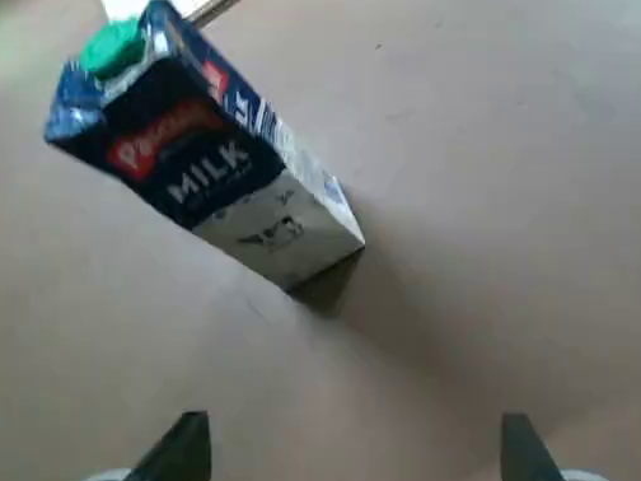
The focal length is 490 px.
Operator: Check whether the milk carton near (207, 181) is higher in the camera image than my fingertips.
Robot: yes
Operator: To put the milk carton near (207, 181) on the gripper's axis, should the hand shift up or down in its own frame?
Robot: up
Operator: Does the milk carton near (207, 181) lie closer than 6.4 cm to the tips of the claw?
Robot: no
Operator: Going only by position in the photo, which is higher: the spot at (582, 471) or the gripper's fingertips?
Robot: the gripper's fingertips
